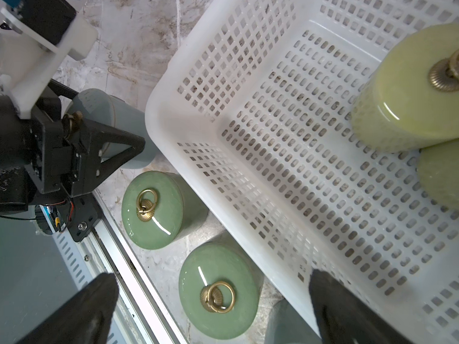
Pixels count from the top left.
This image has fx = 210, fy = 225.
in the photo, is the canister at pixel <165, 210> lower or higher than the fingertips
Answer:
Higher
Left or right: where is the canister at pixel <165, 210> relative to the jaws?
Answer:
Left
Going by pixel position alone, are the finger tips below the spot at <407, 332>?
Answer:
No
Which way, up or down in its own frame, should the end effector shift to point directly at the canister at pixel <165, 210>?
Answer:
Down
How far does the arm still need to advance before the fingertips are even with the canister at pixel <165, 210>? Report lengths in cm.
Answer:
About 10.5 cm
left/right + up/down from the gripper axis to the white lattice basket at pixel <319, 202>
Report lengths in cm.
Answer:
12.4 cm right / 5.8 cm down
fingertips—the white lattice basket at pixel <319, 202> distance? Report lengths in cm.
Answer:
About 19.5 cm
